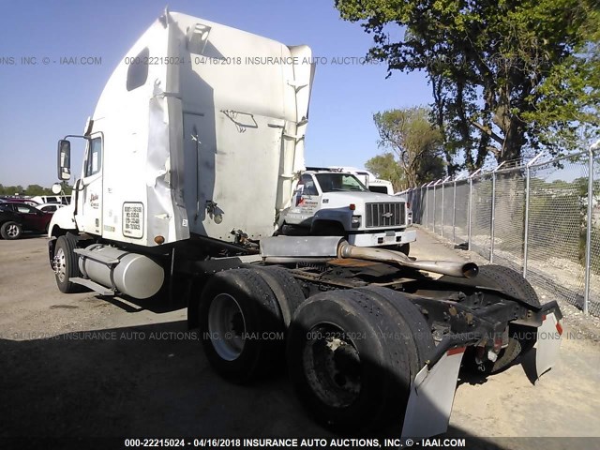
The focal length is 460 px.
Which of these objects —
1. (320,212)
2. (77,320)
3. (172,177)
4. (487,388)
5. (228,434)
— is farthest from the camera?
(320,212)

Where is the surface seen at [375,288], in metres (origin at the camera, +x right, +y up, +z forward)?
(0.61, -0.51, 3.70)

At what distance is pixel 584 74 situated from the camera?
14.7 metres

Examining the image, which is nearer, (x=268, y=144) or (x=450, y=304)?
(x=450, y=304)

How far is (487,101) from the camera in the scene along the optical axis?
22.8 metres

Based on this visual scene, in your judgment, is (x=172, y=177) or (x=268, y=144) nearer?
(x=172, y=177)

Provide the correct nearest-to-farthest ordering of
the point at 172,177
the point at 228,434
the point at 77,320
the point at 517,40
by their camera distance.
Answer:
the point at 228,434
the point at 172,177
the point at 77,320
the point at 517,40

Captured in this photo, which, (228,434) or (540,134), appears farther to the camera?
(540,134)

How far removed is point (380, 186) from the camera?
18.2 metres

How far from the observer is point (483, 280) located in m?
4.38

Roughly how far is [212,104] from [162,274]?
7.79ft

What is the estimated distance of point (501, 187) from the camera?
10555 mm

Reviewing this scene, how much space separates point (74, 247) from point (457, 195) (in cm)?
1153

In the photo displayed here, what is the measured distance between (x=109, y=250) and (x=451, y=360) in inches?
214

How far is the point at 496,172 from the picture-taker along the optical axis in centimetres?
1031

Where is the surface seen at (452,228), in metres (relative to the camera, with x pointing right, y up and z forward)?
(5.31, -0.11, 16.06)

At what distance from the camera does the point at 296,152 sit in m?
7.19

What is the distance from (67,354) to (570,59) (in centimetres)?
1793

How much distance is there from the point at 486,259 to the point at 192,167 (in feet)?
27.5

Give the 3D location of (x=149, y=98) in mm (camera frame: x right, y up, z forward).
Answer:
(-1875, 1571, 5746)

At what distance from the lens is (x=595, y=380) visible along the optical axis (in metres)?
4.51

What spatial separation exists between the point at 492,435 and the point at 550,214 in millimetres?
5382

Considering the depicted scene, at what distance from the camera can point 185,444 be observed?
3387 millimetres
